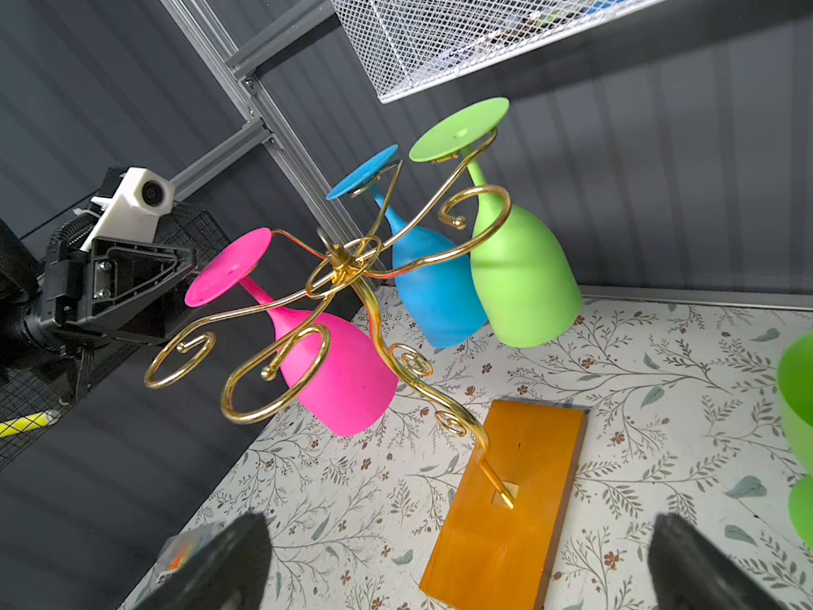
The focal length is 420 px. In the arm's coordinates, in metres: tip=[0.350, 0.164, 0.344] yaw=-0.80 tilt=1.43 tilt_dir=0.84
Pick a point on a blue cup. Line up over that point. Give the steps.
Blue cup: pixel (439, 296)
Spot straight below the gripper: below the picture
Gap right in the picture: about -0.065 m
Gap up in the picture: about 0.264 m
Picture right, in the arm's axes = (cos(yaw), sin(yaw)) = (cos(-0.80), sin(-0.80)) = (0.697, -0.717)
Picture up, in the arm's axes = (-sin(yaw), cos(yaw)) = (0.717, 0.697)
Move = gap right * picture right + gap up * picture up = -0.065 * (0.697, -0.717) + 0.264 * (0.717, 0.697) = (0.144, 0.231) m
Goal = tip + move = (0.350, 0.164) + (0.144, 0.231) = (0.494, 0.395) m
Distance to move = sqrt(0.144^2 + 0.231^2) = 0.272 m
Already lined up (within 0.02 m)? 0.272 >= 0.02, so no
